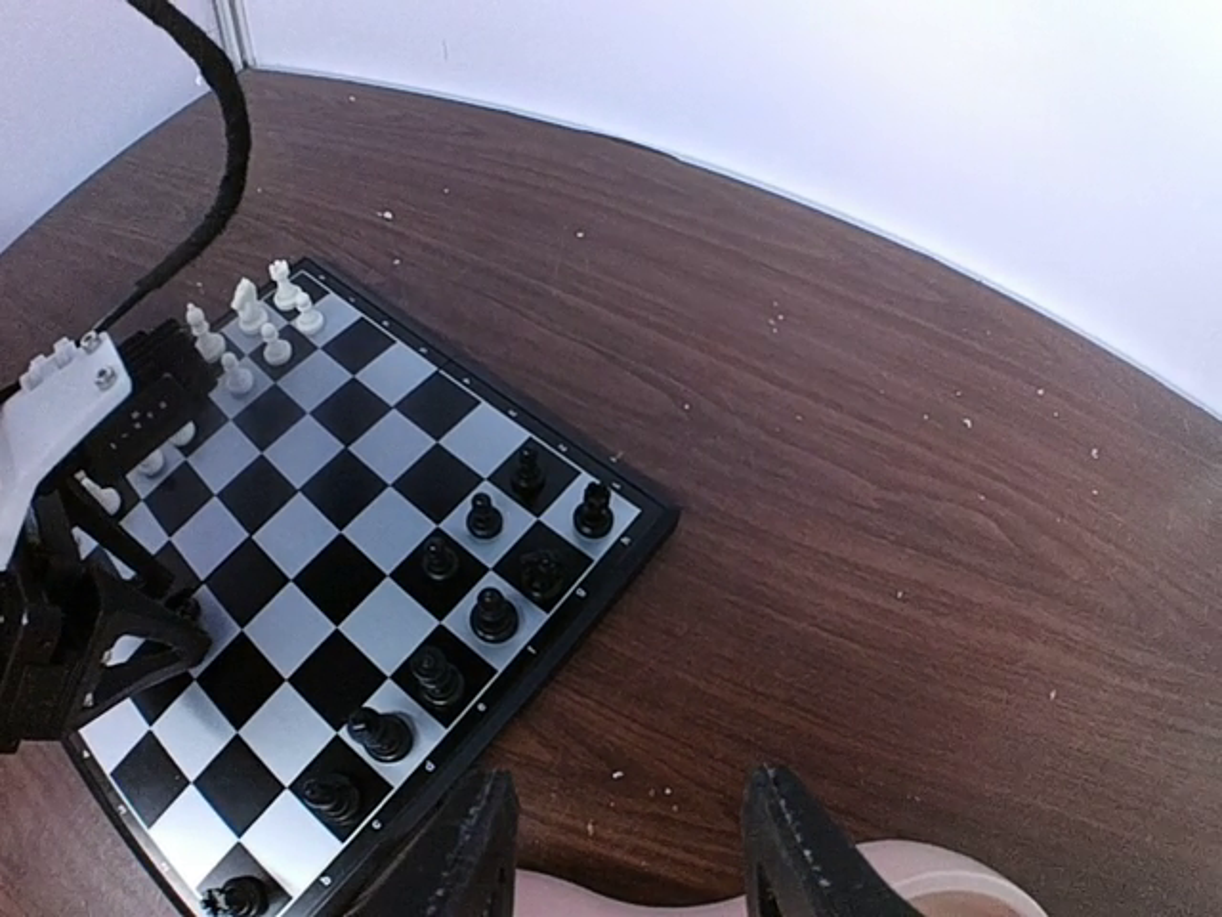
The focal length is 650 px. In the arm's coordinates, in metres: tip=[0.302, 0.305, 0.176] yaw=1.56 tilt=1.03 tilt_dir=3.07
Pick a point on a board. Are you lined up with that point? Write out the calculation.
Board: pixel (312, 486)
Spot straight below the gripper: (596, 832)
Error right in the image ≈ -0.134 m
Error up in the image ≈ 0.143 m
Image right, in the arm's axes = (cos(yaw), sin(yaw)) = (cos(1.56), sin(1.56)) = (0.011, 1.000)
Image up, in the arm's axes = (-sin(yaw), cos(yaw)) = (-1.000, 0.011)
Move = error right * image right + error up * image up = -0.134 * (0.011, 1.000) + 0.143 * (-1.000, 0.011) = (-0.144, -0.132) m
New position = tip + move = (0.302, 0.305) + (-0.144, -0.132) = (0.158, 0.173) m
Length of the move = sqrt((-0.144)^2 + (-0.132)^2) = 0.195 m
Lined up (within 0.02 m)? 0.195 >= 0.02, so no
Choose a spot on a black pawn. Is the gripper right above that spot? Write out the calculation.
Black pawn: pixel (384, 734)
Spot straight below the gripper: (596, 832)
Error right in the image ≈ -0.079 m
Error up in the image ≈ 0.032 m
Image right, in the arm's axes = (cos(yaw), sin(yaw)) = (cos(1.56), sin(1.56)) = (0.011, 1.000)
Image up, in the arm's axes = (-sin(yaw), cos(yaw)) = (-1.000, 0.011)
Move = error right * image right + error up * image up = -0.079 * (0.011, 1.000) + 0.032 * (-1.000, 0.011) = (-0.033, -0.079) m
New position = tip + move = (0.302, 0.305) + (-0.033, -0.079) = (0.269, 0.226) m
Length of the move = sqrt((-0.033)^2 + (-0.079)^2) = 0.086 m
Lined up (within 0.02 m)? 0.086 >= 0.02, so no
